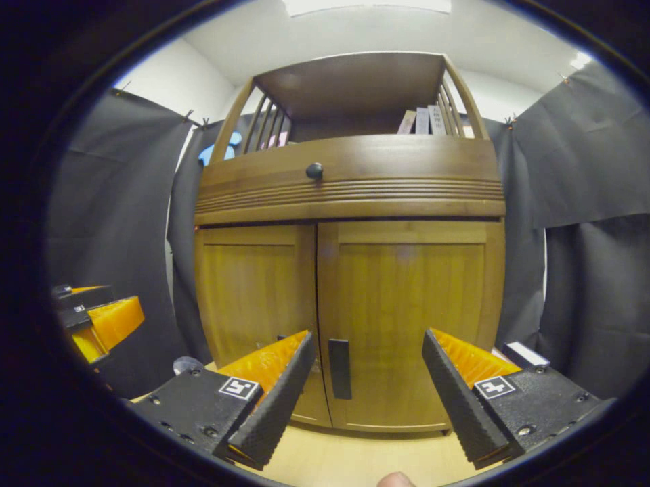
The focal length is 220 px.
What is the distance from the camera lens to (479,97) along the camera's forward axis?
0.898 meters

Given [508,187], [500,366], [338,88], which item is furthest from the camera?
[508,187]

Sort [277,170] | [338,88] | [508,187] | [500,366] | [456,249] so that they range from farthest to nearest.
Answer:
[508,187]
[338,88]
[277,170]
[456,249]
[500,366]

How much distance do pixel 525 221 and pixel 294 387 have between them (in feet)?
3.963

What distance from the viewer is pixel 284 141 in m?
0.773

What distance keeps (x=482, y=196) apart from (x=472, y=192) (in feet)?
0.053

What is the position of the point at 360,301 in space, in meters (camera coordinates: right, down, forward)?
(0.049, 0.094, 0.298)

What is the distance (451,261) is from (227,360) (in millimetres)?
486

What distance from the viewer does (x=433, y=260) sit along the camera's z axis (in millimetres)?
268

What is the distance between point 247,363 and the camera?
99 millimetres

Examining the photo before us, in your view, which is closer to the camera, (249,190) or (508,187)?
(249,190)

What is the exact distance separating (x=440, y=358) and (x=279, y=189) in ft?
1.102

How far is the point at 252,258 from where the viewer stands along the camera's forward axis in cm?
35.5

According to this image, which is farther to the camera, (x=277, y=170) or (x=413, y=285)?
(x=277, y=170)

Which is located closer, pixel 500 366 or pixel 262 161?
pixel 500 366

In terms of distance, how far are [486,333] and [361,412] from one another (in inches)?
11.14

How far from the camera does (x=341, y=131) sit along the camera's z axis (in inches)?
29.74

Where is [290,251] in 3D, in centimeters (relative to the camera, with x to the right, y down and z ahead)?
(-5.4, 1.3, 33.6)

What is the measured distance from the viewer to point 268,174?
1.165 ft

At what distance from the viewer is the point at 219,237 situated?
37.8cm

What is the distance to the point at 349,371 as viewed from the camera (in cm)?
28.5

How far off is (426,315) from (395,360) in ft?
0.318

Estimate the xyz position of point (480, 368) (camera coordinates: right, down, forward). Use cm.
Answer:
(7.2, 7.1, 6.9)
